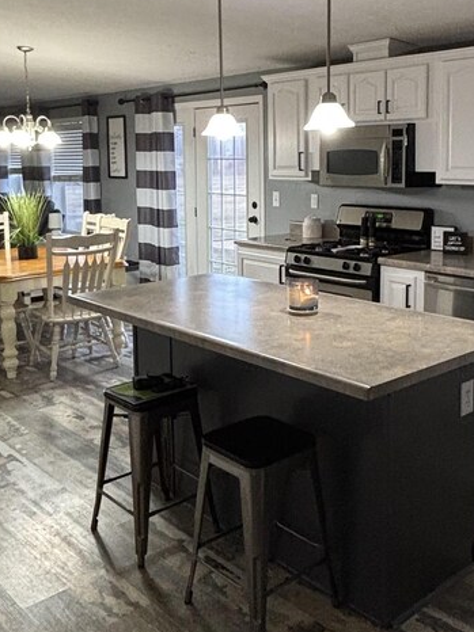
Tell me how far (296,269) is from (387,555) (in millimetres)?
2468

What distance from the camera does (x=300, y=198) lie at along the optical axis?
17.7ft

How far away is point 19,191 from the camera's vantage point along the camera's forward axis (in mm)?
9696

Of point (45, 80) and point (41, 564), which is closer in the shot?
point (41, 564)

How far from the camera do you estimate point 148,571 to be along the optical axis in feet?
8.53

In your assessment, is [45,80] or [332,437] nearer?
[332,437]

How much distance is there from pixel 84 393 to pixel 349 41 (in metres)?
2.85

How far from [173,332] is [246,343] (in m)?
0.33

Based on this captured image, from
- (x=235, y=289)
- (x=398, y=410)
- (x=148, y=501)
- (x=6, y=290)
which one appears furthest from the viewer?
(x=6, y=290)

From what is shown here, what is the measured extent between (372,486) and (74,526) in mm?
1314

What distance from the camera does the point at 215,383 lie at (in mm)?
2835

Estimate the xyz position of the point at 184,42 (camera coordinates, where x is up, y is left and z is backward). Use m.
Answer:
(1.82, 0.35, -4.31)

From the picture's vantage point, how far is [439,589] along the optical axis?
8.10 ft

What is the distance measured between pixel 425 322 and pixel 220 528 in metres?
1.18

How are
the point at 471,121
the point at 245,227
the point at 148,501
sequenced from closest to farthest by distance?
the point at 148,501 < the point at 471,121 < the point at 245,227

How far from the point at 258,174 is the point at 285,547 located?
372 cm

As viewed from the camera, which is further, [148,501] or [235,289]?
[235,289]

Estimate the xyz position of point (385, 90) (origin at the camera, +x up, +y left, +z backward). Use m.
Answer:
(1.46, -0.96, -4.20)

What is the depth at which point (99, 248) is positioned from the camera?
463 cm

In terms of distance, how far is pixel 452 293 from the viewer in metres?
3.69

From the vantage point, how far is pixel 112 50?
15.2 feet

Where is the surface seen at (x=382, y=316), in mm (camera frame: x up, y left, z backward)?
(3, -564, -2628)

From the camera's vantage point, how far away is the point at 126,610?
2.39m
